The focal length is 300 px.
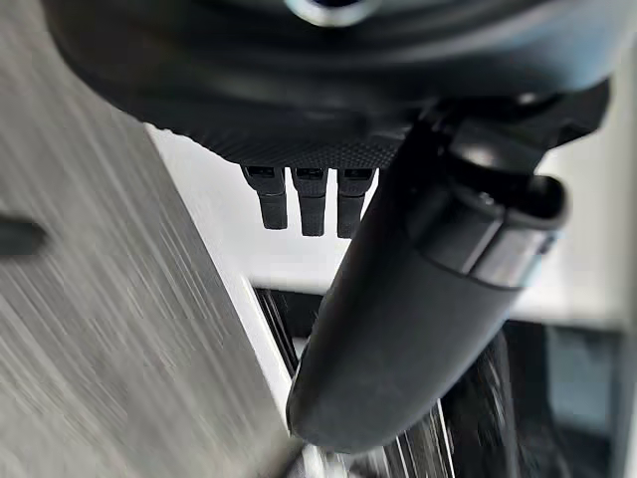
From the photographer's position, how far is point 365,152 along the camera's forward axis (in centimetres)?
7.7

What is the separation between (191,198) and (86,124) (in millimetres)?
209

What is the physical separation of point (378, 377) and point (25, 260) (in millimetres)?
653

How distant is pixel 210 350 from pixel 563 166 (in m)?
0.744

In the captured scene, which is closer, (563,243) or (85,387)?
(563,243)

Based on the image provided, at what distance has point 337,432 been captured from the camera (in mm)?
66

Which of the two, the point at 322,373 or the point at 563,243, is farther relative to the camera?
the point at 563,243

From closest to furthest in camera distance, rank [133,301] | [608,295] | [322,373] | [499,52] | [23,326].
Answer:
1. [499,52]
2. [322,373]
3. [608,295]
4. [23,326]
5. [133,301]

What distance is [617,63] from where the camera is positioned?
0.194m

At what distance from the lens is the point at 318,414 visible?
6.5cm

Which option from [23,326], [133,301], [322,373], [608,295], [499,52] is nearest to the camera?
[499,52]

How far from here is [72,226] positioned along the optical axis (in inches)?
20.37

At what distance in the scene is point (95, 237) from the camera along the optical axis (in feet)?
1.784

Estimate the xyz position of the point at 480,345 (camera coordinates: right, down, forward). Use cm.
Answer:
(2.5, 1.6, 5.1)

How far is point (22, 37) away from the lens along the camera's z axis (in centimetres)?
45.2

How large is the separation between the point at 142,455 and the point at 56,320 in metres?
0.327

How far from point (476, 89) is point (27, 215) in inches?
26.39

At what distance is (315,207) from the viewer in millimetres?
157

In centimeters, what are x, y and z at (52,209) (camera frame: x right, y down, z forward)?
(-47.4, -7.2, 49.7)

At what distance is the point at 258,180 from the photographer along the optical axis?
0.120 meters

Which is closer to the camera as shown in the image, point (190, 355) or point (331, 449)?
point (331, 449)

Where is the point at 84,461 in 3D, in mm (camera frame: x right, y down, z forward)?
(-451, 378, 524)

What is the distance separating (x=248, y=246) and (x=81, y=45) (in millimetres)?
564
